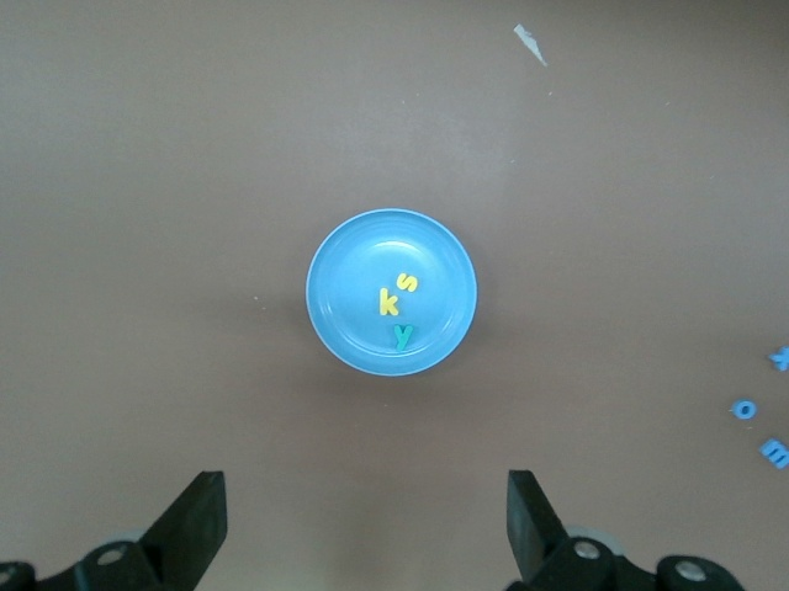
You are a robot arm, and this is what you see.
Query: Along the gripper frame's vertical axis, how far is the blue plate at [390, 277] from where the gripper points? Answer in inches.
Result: 2.1 inches up
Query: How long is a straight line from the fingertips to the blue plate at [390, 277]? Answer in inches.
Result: 16.3 inches
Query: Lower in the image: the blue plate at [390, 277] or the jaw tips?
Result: the jaw tips
